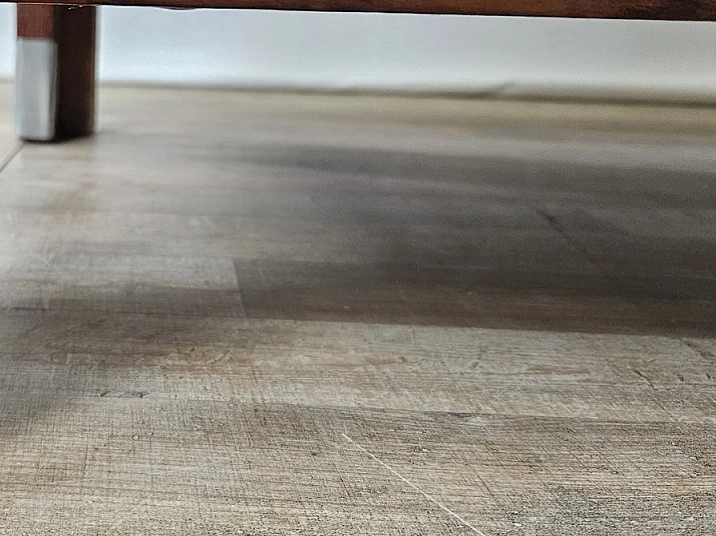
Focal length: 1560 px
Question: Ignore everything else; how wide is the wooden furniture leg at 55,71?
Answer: Roughly 4.9 centimeters.

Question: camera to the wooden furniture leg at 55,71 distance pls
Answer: Roughly 98.6 centimeters.

